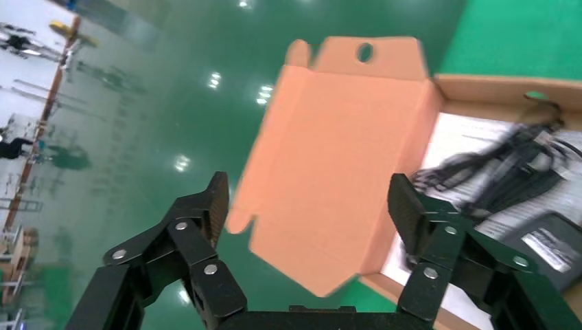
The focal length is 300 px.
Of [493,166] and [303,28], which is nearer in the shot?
[493,166]

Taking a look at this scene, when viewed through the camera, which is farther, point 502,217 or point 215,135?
point 215,135

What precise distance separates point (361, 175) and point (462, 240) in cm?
26.4

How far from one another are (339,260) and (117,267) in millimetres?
314

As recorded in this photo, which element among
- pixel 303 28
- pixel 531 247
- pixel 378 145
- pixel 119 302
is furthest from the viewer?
pixel 303 28

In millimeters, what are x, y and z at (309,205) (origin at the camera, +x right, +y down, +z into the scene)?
(25, 50, 413)

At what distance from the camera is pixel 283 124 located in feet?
1.508

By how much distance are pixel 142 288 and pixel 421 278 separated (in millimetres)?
90

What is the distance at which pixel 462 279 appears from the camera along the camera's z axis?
11.0 centimetres

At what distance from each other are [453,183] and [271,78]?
37.3 cm

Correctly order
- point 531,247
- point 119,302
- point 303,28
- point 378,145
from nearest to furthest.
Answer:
point 119,302 < point 531,247 < point 378,145 < point 303,28

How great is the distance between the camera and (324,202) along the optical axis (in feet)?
1.305

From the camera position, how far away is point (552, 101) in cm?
27.6

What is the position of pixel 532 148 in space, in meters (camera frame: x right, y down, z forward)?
(0.232, -0.020, 0.286)

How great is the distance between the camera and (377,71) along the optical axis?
37.2cm

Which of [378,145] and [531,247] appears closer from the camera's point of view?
[531,247]

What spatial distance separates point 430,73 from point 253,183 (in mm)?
286

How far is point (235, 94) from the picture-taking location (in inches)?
24.81

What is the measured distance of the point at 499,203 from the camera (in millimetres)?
292

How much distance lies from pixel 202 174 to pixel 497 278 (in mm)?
614

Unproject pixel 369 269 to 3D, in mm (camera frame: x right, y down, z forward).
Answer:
(93, 120, 356)

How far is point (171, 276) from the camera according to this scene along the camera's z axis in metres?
0.112

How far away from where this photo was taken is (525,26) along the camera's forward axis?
31.5 centimetres
